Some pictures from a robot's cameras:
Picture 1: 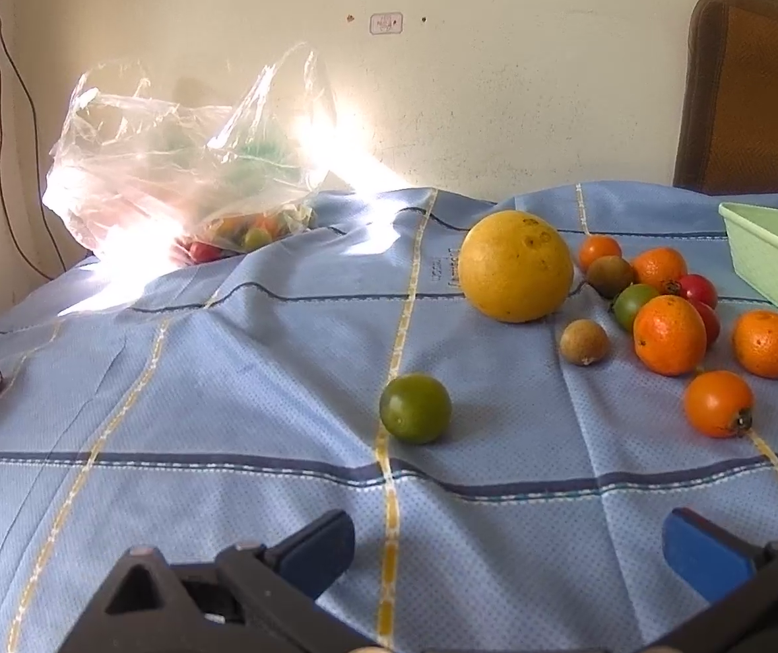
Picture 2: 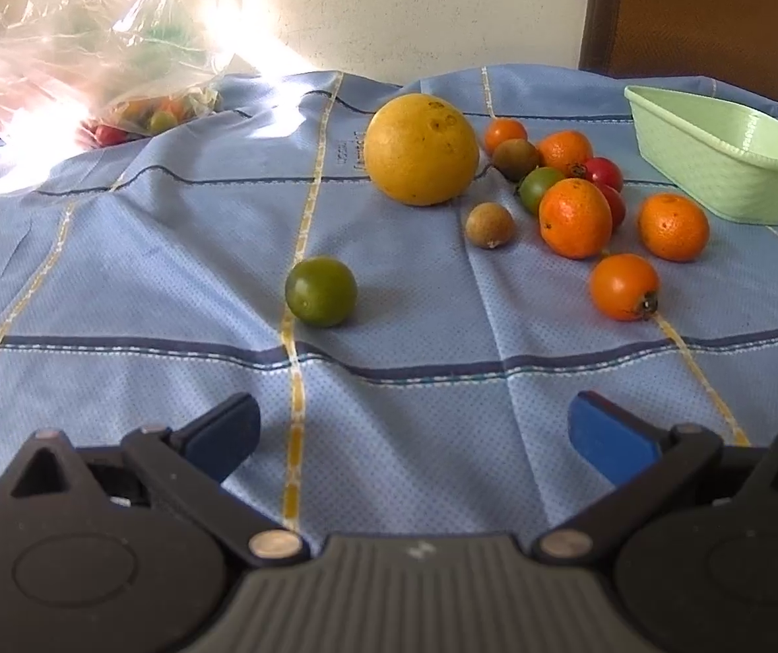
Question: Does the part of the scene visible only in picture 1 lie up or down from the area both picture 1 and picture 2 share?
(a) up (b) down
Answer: (a)

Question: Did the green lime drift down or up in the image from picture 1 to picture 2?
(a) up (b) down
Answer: (a)

